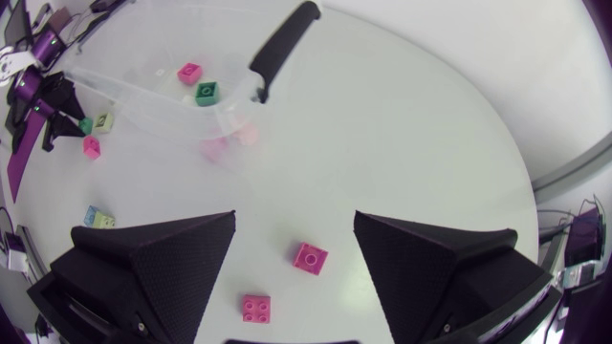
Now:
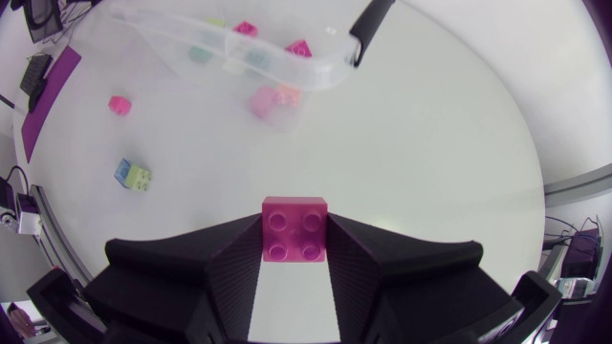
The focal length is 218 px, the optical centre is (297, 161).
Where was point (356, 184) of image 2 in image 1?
[311, 219]
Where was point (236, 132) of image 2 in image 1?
[187, 175]
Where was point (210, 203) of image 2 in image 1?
hidden
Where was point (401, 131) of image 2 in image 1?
[358, 155]
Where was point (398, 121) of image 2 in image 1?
[354, 145]
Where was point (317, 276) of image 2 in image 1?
[280, 314]
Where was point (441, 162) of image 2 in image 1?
[408, 182]
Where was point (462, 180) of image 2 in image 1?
[435, 195]
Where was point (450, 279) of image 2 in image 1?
on the gripper
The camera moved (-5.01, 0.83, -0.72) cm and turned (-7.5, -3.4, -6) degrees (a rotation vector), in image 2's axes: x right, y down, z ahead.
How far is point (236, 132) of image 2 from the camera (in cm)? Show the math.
Same point in image 1: (187, 175)
Lens distortion: too large to triangulate
Depth ~ 28.4 cm
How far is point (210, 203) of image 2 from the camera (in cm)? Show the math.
Same point in image 1: hidden, so can't triangulate
Depth ~ 25.8 cm
